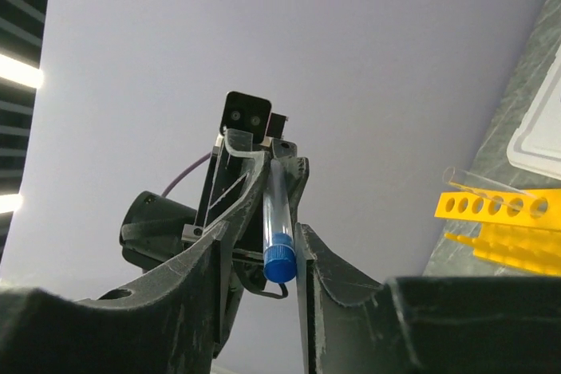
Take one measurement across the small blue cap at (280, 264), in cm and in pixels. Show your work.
Real size ≈ 1.6 cm
Edges: (280, 240), (280, 282)
Apparent size = 282 - 240 = 42 px
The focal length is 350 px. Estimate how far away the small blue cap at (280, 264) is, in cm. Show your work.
Distance from the camera = focal length × real size / apparent size = 350 × 1.6 / 42 = 13.3 cm
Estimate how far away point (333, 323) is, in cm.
6.1
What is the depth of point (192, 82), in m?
0.669
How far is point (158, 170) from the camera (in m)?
0.704
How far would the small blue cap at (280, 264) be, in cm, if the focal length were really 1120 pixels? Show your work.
Distance from the camera = focal length × real size / apparent size = 1120 × 1.6 / 42 = 42.7 cm
